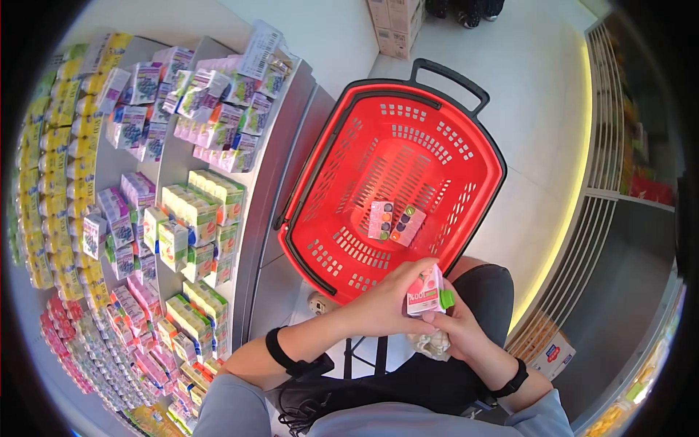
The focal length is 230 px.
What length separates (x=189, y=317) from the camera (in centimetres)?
39.6

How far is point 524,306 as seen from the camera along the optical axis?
77.2 cm

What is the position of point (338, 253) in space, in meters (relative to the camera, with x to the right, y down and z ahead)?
(-0.037, 0.075, 0.652)

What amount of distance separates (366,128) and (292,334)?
0.502m

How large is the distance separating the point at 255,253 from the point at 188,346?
28.3 centimetres

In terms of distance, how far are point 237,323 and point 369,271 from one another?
405 mm

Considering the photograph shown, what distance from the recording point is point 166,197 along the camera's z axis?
0.315 meters

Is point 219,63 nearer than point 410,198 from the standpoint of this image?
Yes

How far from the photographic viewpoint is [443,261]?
43.7 cm

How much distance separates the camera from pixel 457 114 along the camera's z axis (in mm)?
371

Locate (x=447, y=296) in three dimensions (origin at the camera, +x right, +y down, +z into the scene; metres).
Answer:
(0.130, 0.091, 0.273)

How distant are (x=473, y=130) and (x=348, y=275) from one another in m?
0.462

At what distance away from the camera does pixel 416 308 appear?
0.285 m

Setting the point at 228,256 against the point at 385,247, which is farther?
the point at 385,247

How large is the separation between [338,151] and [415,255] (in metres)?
0.399

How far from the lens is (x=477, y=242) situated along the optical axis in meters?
0.808

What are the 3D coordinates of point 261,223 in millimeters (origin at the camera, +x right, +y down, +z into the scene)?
(-192, -11, 458)

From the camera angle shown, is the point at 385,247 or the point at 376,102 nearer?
the point at 376,102

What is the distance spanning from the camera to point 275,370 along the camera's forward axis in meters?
0.267

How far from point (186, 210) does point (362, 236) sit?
0.595 metres

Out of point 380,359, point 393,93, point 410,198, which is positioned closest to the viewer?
point 393,93

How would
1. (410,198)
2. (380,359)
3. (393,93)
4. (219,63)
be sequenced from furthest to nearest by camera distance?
(410,198), (380,359), (393,93), (219,63)

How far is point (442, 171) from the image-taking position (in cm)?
71.7
